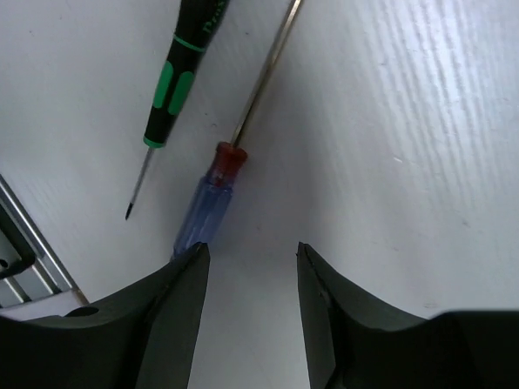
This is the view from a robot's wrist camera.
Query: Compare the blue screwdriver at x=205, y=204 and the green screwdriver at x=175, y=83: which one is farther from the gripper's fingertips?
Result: green screwdriver
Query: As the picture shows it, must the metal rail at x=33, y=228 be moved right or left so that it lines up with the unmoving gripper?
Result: right
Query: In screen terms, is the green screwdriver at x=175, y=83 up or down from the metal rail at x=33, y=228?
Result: up
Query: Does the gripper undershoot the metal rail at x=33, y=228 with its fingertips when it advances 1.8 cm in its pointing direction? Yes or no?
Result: Yes
